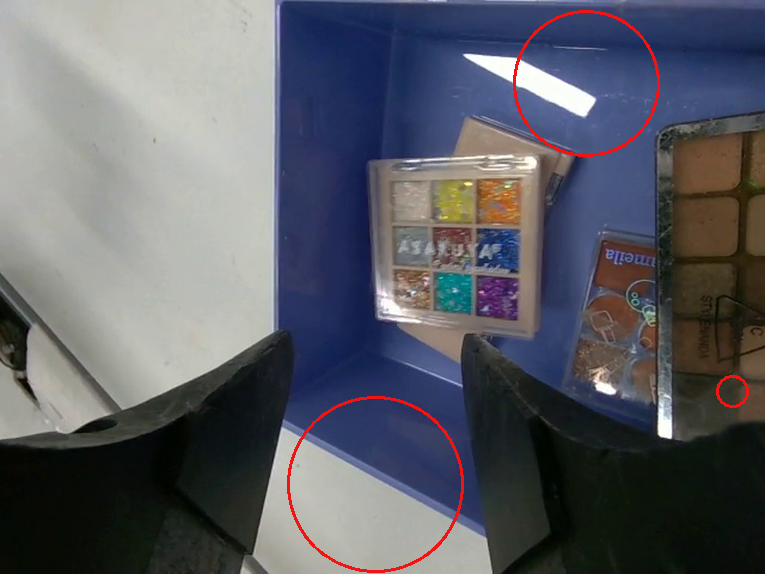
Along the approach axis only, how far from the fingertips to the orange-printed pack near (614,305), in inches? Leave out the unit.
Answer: 1.1
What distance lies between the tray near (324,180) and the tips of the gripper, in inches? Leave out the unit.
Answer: 3.0
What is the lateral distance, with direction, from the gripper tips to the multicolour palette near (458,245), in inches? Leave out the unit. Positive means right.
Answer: 1.3
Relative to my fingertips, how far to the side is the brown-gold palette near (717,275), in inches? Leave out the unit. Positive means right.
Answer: 4.3
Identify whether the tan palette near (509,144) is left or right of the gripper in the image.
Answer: right
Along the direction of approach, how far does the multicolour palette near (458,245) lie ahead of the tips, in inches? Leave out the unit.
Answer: 2.3
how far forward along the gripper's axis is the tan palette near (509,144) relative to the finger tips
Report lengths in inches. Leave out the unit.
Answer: 3.0
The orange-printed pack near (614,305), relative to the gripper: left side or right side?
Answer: right
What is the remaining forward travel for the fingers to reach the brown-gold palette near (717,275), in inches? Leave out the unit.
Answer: 0.7
